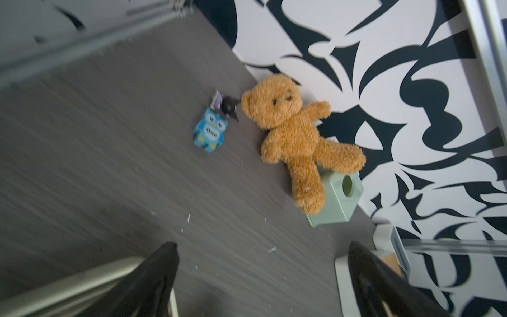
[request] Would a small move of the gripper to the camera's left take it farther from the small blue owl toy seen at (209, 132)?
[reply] No.
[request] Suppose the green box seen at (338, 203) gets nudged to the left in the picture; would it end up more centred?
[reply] Yes.
